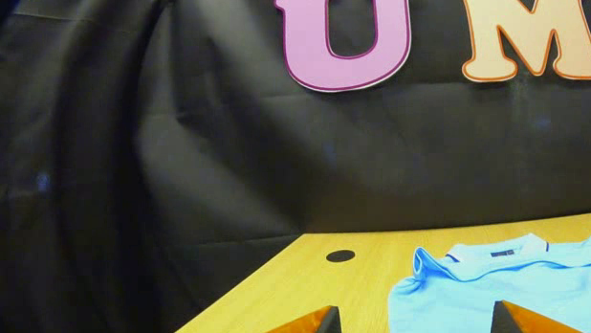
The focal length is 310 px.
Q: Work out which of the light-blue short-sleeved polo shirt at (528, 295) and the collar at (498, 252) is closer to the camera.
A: The light-blue short-sleeved polo shirt
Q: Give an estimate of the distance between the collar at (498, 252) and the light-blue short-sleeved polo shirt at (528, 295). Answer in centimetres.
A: 15.3 centimetres
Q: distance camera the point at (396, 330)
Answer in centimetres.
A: 26.7 centimetres
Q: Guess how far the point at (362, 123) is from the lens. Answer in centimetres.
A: 59.3 centimetres
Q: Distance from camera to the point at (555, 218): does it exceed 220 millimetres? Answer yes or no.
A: Yes
